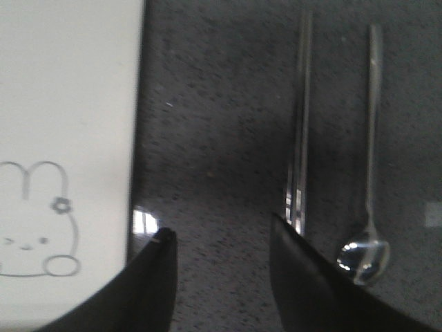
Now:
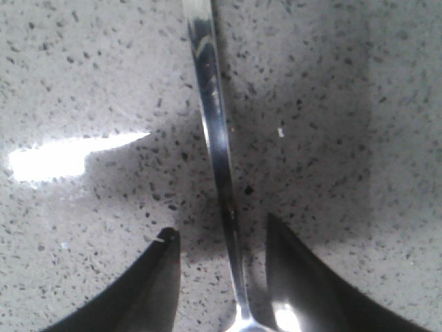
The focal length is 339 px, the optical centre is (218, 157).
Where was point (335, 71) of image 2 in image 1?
[425, 101]
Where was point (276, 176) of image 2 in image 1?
[392, 151]
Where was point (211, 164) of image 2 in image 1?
[361, 138]
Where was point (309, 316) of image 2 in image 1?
on the gripper
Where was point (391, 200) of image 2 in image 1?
out of view
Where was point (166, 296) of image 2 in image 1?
on the gripper
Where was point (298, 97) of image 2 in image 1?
[408, 111]
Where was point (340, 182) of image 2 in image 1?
[423, 160]
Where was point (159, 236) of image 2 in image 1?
on the gripper
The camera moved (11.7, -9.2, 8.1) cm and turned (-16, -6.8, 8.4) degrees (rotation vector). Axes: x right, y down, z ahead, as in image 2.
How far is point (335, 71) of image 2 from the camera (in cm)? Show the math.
In image 1: (425, 101)
Lens distortion: small
Corrected for the turn = (425, 101) rotated by (16, 6.8, -8.4) degrees = (492, -55)
Disparity in x = 492 - 335 = 157 px
Pixels from centre = 492 - 218 = 274 px
Depth = (focal length * move right - pixels from centre * move ahead) / disparity = (339 * 11.7 - 274 * 8.1) / 157 = (3966.3 - 2219.4) / 157 = 1746.9 / 157 = 11.1 cm
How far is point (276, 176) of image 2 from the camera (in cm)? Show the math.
In image 1: (392, 151)
Lens distortion: small
Corrected for the turn = (392, 151) rotated by (16, 6.8, -8.4) degrees = (448, 16)
Disparity in x = 448 - 276 = 172 px
Pixels from centre = 448 - 218 = 230 px
Depth = (focal length * move right - pixels from centre * move ahead) / disparity = (339 * 11.7 - 230 * 8.1) / 172 = (3966.3 - 1863) / 172 = 2103.3 / 172 = 12.2 cm
